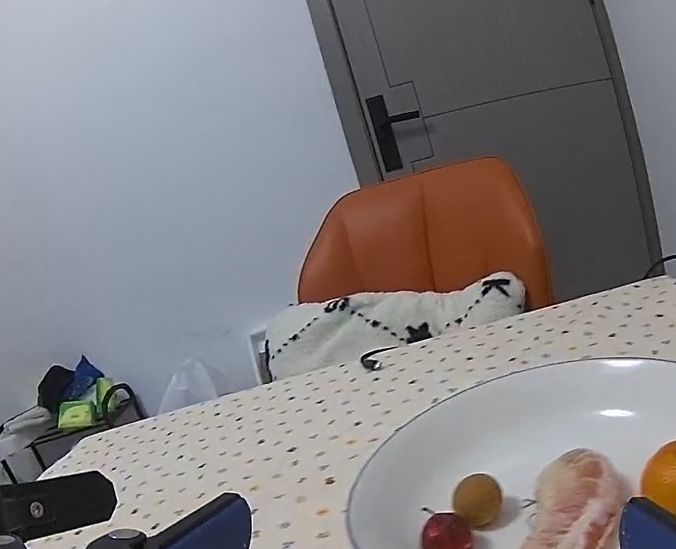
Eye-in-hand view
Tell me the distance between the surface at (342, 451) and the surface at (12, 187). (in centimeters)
200.4 centimeters
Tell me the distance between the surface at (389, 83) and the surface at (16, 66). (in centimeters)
138.2 centimeters
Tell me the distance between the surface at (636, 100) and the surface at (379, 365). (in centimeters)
144.2 centimeters
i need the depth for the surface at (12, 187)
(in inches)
75.2 inches
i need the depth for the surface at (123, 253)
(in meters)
1.900 meters
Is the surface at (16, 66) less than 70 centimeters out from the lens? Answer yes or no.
no
